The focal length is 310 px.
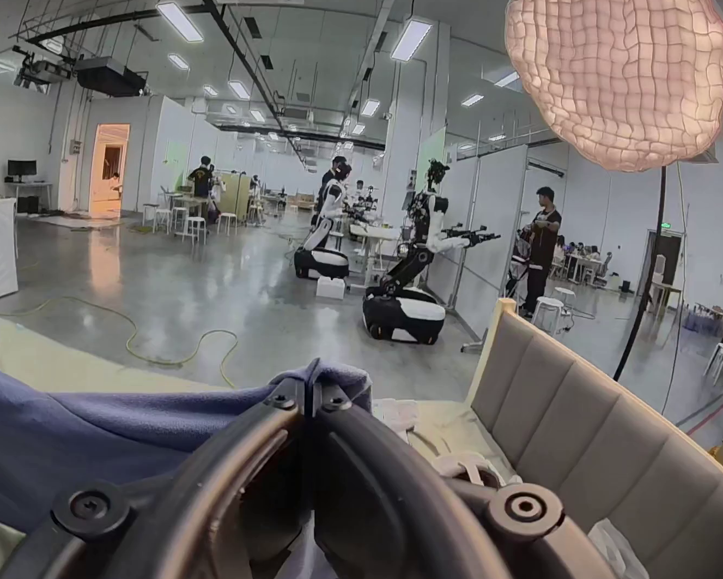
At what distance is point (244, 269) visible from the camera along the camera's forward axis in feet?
12.225

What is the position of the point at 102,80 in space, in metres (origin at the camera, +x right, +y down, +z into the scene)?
(-5.119, -4.101, 3.646)

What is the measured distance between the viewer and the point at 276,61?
18.342 ft

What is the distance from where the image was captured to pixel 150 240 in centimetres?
411.9

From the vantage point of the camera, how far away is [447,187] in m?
3.644

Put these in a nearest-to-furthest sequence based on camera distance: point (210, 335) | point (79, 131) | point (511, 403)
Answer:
point (511, 403), point (210, 335), point (79, 131)

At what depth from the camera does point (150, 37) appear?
386.9 centimetres

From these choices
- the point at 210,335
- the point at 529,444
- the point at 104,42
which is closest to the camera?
the point at 529,444

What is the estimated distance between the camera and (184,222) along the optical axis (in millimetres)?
4668

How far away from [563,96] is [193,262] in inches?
158.21

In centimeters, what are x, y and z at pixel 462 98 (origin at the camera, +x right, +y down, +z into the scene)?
(235.0, -400.0, 568.1)

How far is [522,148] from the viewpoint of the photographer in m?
2.139

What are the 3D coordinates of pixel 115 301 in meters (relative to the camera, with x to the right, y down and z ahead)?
(-2.040, 0.173, 2.047)

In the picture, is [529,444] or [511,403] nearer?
[529,444]

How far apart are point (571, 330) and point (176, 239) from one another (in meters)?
6.229

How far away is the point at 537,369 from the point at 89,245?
502.7 centimetres

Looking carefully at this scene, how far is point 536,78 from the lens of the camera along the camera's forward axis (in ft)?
2.622

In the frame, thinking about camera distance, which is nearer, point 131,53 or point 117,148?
point 131,53

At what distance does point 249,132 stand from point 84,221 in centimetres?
409.4

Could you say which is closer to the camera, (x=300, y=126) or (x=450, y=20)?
(x=450, y=20)

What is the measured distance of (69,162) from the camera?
421.2 cm

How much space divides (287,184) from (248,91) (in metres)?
2.433

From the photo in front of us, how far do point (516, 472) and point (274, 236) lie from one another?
230.47 inches
